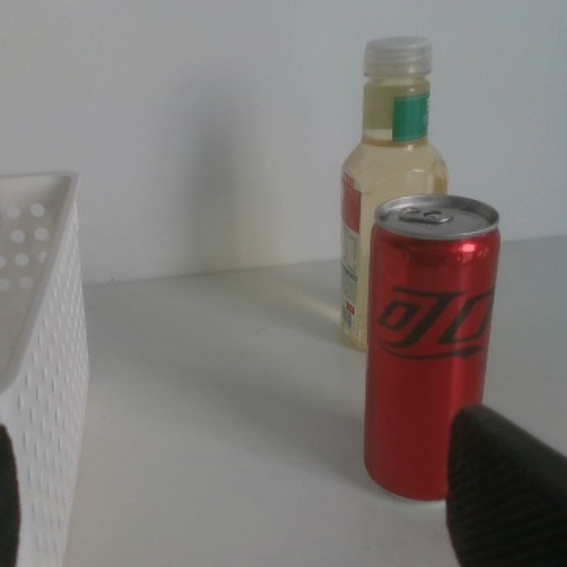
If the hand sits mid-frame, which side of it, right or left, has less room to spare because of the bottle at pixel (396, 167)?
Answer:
right
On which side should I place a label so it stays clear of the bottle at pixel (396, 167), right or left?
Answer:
left
